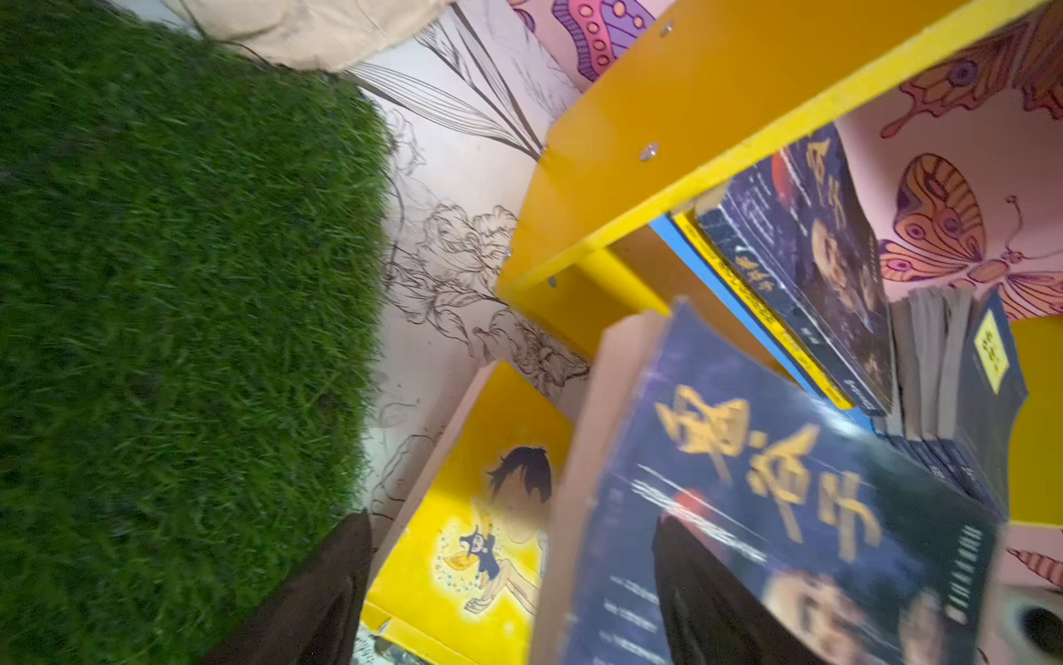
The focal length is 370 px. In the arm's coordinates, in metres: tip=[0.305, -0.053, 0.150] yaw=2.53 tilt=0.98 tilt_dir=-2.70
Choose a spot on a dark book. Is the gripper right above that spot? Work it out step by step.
Dark book: at (788, 227)
Going straight down, the gripper lands at: (356, 502)
Error right in the image ≈ 0.163 m
Error up in the image ≈ 0.129 m
Image right, in the arm's axes = (cos(yaw), sin(yaw)) = (cos(2.53), sin(2.53)) = (-0.819, 0.574)
Image up, in the arm's axes = (-sin(yaw), cos(yaw)) = (-0.574, -0.819)
Move = error right × image right + error up × image up = 0.163 × (-0.819, 0.574) + 0.129 × (-0.574, -0.819) = (-0.208, -0.012) m
Goal = tip + move = (0.305, -0.053) + (-0.208, -0.012) = (0.097, -0.065) m
Distance to move = √((-0.208)² + (-0.012)²) = 0.208 m
Lined up (within 0.02 m)? 0.208 ≥ 0.02, so no
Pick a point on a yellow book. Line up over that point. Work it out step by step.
Yellow book: at (452, 597)
Going straight down, the gripper lands at: (356, 502)
Error right in the image ≈ 0.044 m
Error up in the image ≈ -0.041 m
Image right, in the arm's axes = (cos(yaw), sin(yaw)) = (cos(2.53), sin(2.53)) = (-0.819, 0.574)
Image up, in the arm's axes = (-sin(yaw), cos(yaw)) = (-0.574, -0.819)
Move = error right × image right + error up × image up = 0.044 × (-0.819, 0.574) + (-0.041) × (-0.574, -0.819) = (-0.013, 0.059) m
Goal = tip + move = (0.305, -0.053) + (-0.013, 0.059) = (0.292, 0.006) m
Distance to move = √((-0.013)² + 0.059²) = 0.060 m
Lined up before the move (within 0.02 m)? 0.060 ≥ 0.02, so no
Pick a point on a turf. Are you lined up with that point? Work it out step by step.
Turf: at (194, 181)
Going straight down, the gripper lands at: (356, 502)
Error right in the image ≈ -0.095 m
Error up in the image ≈ 0.134 m
Image right, in the arm's axes = (cos(yaw), sin(yaw)) = (cos(2.53), sin(2.53)) = (-0.819, 0.574)
Image up, in the arm's axes = (-sin(yaw), cos(yaw)) = (-0.574, -0.819)
Move = error right × image right + error up × image up = -0.095 × (-0.819, 0.574) + 0.134 × (-0.574, -0.819) = (0.001, -0.164) m
Goal = tip + move = (0.305, -0.053) + (0.001, -0.164) = (0.306, -0.217) m
Distance to move = √(0.001² + (-0.164)²) = 0.164 m
Lined up (within 0.02 m)? 0.164 ≥ 0.02, so no
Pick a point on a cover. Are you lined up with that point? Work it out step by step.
Cover: at (854, 543)
Going straight down, the gripper lands at: (356, 502)
Error right in the image ≈ 0.157 m
Error up in the image ≈ -0.013 m
Image right, in the arm's axes = (cos(yaw), sin(yaw)) = (cos(2.53), sin(2.53)) = (-0.819, 0.574)
Image up, in the arm's axes = (-sin(yaw), cos(yaw)) = (-0.574, -0.819)
Move = error right × image right + error up × image up = 0.157 × (-0.819, 0.574) + (-0.013) × (-0.574, -0.819) = (-0.121, 0.101) m
Goal = tip + move = (0.305, -0.053) + (-0.121, 0.101) = (0.184, 0.048) m
Distance to move = √((-0.121)² + 0.101²) = 0.158 m
Lined up (within 0.02 m)? 0.158 ≥ 0.02, so no
